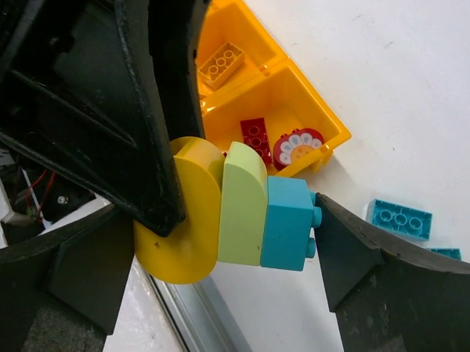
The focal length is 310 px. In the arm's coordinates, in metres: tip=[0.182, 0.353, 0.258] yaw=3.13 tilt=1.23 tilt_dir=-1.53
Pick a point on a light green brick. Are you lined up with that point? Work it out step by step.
Light green brick: pixel (244, 205)
Going straight down, the gripper lands at: (225, 201)
Error right in the image ≈ 0.011 m
Error up in the image ≈ -0.007 m
Image right, in the arm's axes = (cos(yaw), sin(yaw)) = (cos(3.13), sin(3.13)) = (-1.000, 0.012)
Image up, in the arm's axes = (-sin(yaw), cos(yaw)) = (-0.012, -1.000)
Move = error right × image right + error up × image up = 0.011 × (-1.000, 0.012) + (-0.007) × (-0.012, -1.000) = (-0.011, 0.007) m
Goal = tip + move = (0.182, 0.353) + (-0.011, 0.007) = (0.171, 0.360) m
Distance to move = √((-0.011)² + 0.007²) = 0.013 m
Lined up (within 0.02 m)? 0.013 < 0.02, so yes
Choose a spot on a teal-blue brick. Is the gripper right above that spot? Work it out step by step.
Teal-blue brick: pixel (291, 215)
Going straight down, the gripper lands at: (225, 201)
Error right in the image ≈ 0.030 m
Error up in the image ≈ -0.011 m
Image right, in the arm's axes = (cos(yaw), sin(yaw)) = (cos(3.13), sin(3.13)) = (-1.000, 0.012)
Image up, in the arm's axes = (-sin(yaw), cos(yaw)) = (-0.012, -1.000)
Move = error right × image right + error up × image up = 0.030 × (-1.000, 0.012) + (-0.011) × (-0.012, -1.000) = (-0.030, 0.011) m
Goal = tip + move = (0.182, 0.353) + (-0.030, 0.011) = (0.152, 0.364) m
Distance to move = √((-0.030)² + 0.011²) = 0.032 m
Lined up (within 0.02 m)? 0.032 ≥ 0.02, so no
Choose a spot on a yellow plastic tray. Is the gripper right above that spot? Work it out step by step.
Yellow plastic tray: pixel (268, 88)
Going straight down, the gripper lands at: (225, 201)
Error right in the image ≈ 0.019 m
Error up in the image ≈ 0.178 m
Image right, in the arm's axes = (cos(yaw), sin(yaw)) = (cos(3.13), sin(3.13)) = (-1.000, 0.012)
Image up, in the arm's axes = (-sin(yaw), cos(yaw)) = (-0.012, -1.000)
Move = error right × image right + error up × image up = 0.019 × (-1.000, 0.012) + 0.178 × (-0.012, -1.000) = (-0.021, -0.178) m
Goal = tip + move = (0.182, 0.353) + (-0.021, -0.178) = (0.161, 0.175) m
Distance to move = √((-0.021)² + (-0.178)²) = 0.179 m
Lined up (within 0.02 m)? 0.179 ≥ 0.02, so no
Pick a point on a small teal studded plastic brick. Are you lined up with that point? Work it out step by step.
Small teal studded plastic brick: pixel (407, 222)
Going straight down, the gripper lands at: (225, 201)
Error right in the image ≈ 0.171 m
Error up in the image ≈ 0.023 m (measured in the arm's xy plane; from this camera angle, the point appears below the landing spot)
Image right, in the arm's axes = (cos(yaw), sin(yaw)) = (cos(3.13), sin(3.13)) = (-1.000, 0.012)
Image up, in the arm's axes = (-sin(yaw), cos(yaw)) = (-0.012, -1.000)
Move = error right × image right + error up × image up = 0.171 × (-1.000, 0.012) + 0.023 × (-0.012, -1.000) = (-0.171, -0.021) m
Goal = tip + move = (0.182, 0.353) + (-0.171, -0.021) = (0.011, 0.332) m
Distance to move = √((-0.171)² + (-0.021)²) = 0.172 m
Lined up (within 0.02 m)? 0.172 ≥ 0.02, so no
